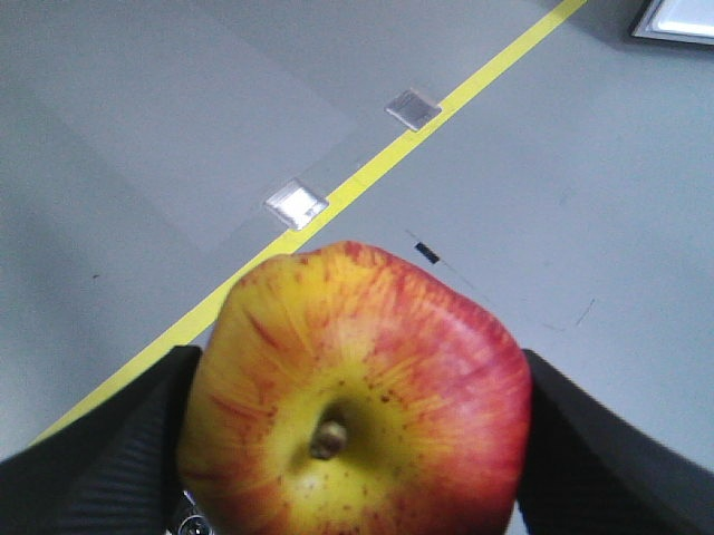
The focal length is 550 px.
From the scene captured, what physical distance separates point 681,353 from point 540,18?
1090 millimetres

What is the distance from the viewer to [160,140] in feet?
4.566

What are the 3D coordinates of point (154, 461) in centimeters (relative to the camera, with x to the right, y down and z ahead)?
(-3.3, 3.5, 8.9)

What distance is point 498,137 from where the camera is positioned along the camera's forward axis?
1465 millimetres

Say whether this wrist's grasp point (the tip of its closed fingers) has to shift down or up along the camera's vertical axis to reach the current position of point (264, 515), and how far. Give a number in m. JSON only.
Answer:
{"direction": "down", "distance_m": 0.020}

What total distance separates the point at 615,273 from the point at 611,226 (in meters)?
0.130

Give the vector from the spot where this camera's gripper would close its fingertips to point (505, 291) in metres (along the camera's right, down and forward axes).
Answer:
(0.332, 0.077, 1.112)

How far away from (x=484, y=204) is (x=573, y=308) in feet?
1.052

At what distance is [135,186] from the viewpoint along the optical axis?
131.7cm

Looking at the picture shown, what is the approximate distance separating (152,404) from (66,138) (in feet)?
4.889

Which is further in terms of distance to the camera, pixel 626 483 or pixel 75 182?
pixel 75 182

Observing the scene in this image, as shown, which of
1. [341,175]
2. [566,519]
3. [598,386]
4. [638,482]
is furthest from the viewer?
[341,175]

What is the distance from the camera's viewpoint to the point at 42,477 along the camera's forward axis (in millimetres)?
67

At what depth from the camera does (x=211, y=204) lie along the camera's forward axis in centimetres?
130.5

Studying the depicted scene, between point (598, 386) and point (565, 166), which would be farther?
point (565, 166)

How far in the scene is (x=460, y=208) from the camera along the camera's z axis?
1.340 m

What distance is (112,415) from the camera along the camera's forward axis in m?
0.086

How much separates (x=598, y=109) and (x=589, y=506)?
1.639m

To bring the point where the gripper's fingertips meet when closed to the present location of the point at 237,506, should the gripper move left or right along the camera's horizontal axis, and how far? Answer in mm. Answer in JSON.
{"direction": "left", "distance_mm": 22}

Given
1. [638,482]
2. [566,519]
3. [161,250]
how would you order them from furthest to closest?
[161,250] > [566,519] > [638,482]

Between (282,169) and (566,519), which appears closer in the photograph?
(566,519)

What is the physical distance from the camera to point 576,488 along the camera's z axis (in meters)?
0.088

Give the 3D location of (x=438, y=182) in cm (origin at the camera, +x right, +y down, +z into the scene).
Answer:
(20.3, -15.6, 137.9)

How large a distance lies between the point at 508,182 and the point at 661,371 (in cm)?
54.9

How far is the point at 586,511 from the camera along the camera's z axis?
8.1 centimetres

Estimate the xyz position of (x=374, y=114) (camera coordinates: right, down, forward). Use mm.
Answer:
(44, -351, 1483)

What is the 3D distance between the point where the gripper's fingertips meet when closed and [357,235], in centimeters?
115.2
